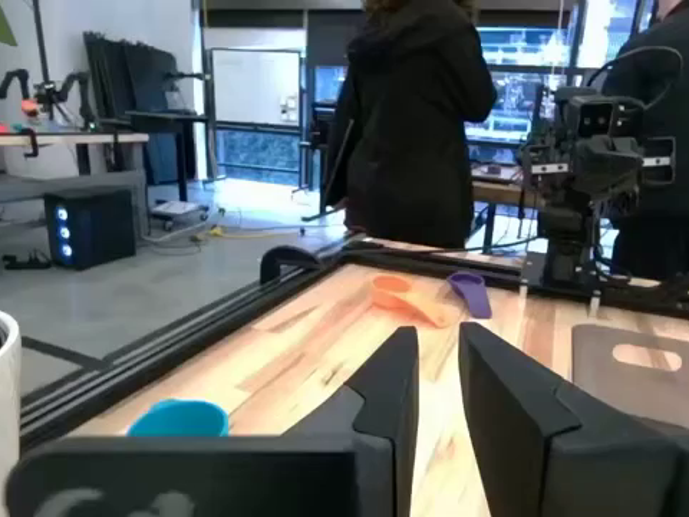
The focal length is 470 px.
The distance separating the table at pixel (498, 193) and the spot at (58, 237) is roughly 2.88 metres.
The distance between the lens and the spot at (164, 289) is 3.04 metres.
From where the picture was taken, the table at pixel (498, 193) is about 2.03 metres away.
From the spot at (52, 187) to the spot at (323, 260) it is 3.06 metres.
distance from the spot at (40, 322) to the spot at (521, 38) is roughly 4.31 metres
